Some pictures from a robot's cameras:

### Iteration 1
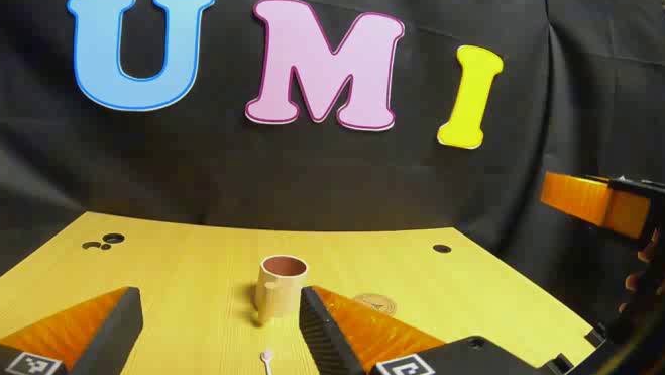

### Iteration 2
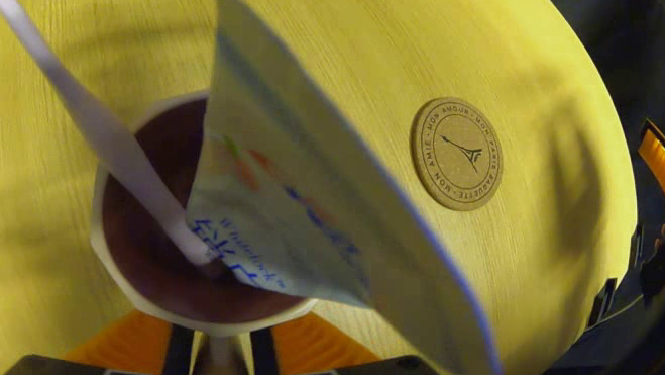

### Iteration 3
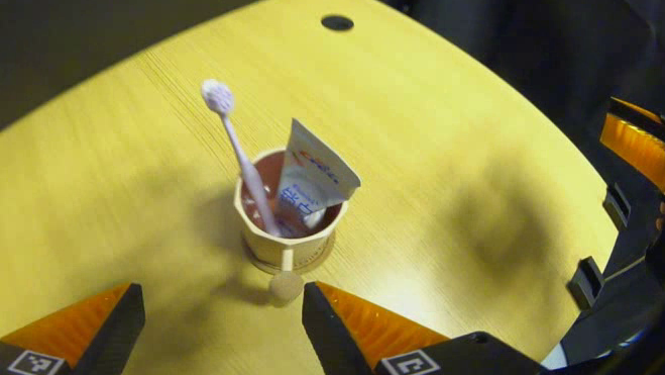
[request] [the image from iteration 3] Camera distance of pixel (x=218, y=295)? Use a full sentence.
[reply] Seen from the camera, pixel (x=218, y=295) lies at a depth of 26.8 centimetres.
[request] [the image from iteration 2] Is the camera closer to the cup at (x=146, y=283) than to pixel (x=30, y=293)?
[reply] yes
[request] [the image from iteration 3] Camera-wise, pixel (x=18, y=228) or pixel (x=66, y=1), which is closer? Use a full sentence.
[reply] Of pixel (x=18, y=228) and pixel (x=66, y=1), the lower depth value goes to pixel (x=66, y=1).
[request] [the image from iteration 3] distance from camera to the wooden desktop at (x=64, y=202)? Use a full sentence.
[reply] The image puts the wooden desktop at (x=64, y=202) at a depth of 27.0 centimetres.
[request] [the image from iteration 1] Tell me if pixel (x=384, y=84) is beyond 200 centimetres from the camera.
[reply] no
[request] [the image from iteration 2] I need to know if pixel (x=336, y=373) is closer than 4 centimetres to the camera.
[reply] no
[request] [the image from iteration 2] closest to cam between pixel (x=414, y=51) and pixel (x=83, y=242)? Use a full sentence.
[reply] Between pixel (x=414, y=51) and pixel (x=83, y=242), the one that comes first in depth is pixel (x=83, y=242).
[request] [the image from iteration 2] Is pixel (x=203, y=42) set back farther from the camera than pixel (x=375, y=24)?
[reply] no
